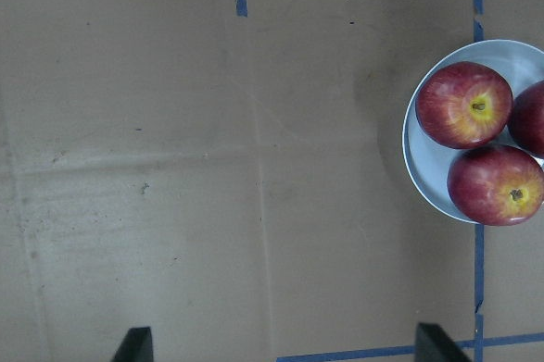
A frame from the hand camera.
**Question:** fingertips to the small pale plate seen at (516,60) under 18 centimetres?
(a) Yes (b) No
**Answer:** (b) No

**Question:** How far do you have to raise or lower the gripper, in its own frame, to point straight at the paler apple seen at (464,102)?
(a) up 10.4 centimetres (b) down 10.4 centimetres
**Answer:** (a) up 10.4 centimetres

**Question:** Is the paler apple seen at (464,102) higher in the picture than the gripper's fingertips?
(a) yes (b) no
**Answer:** (a) yes

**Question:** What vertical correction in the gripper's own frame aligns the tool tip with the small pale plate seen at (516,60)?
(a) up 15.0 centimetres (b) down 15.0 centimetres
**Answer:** (a) up 15.0 centimetres

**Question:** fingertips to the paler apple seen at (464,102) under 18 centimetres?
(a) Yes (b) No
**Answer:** (b) No

